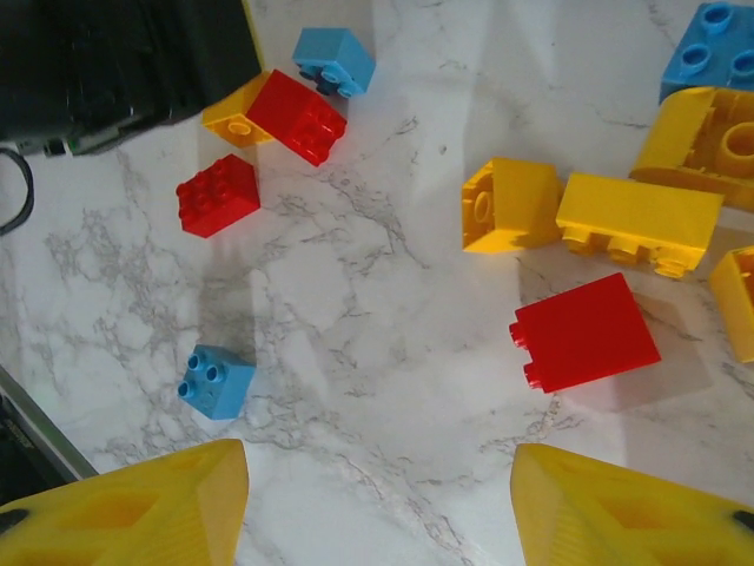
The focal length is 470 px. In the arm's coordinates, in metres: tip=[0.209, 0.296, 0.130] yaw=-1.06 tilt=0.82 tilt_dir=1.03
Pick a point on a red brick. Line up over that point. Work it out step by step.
Red brick: pixel (586, 331)
Where the gripper would land: (512, 436)
Gap right in the image: about 0.035 m
Gap up in the image: about 0.036 m
Image right, in the arm's axes = (cos(yaw), sin(yaw)) = (cos(-1.06), sin(-1.06)) = (0.489, -0.872)
Image up, in the arm's axes = (-sin(yaw), cos(yaw)) = (0.872, 0.489)
Move = gap right * image right + gap up * image up = 0.035 * (0.489, -0.872) + 0.036 * (0.872, 0.489) = (0.049, -0.013) m
Goal = tip + move = (0.209, 0.296) + (0.049, -0.013) = (0.258, 0.283) m
Length of the move = sqrt(0.049^2 + (-0.013)^2) = 0.051 m
Lined up before moving (within 0.02 m)? 0.051 >= 0.02, so no
